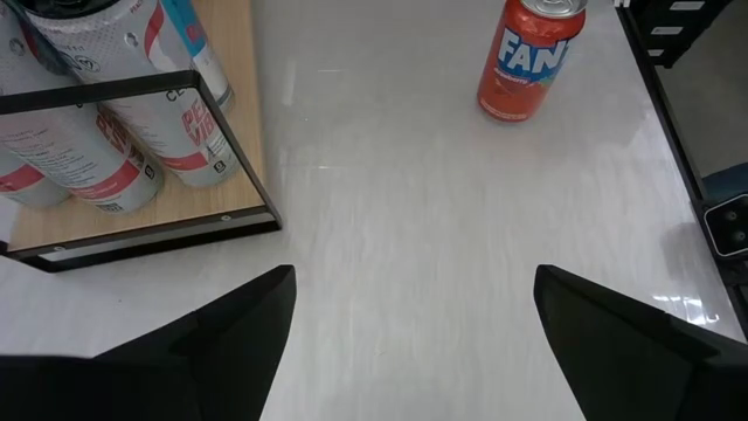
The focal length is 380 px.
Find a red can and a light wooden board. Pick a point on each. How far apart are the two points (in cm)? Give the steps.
Red can: pixel (541, 23), depth ≈ 28.8 cm
Light wooden board: pixel (74, 221), depth ≈ 28.9 cm
Gap in the image plane ≈ 39.1 cm
Depth gap = 28.9 - 28.8 = 0.1 cm
Straight-line distance = sqrt(gap in the image plane^2 + depth gap^2) = sqrt(39.1^2 + 0.1^2) = 39.1 cm
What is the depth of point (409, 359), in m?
0.291
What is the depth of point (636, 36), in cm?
44.2
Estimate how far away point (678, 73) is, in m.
1.448
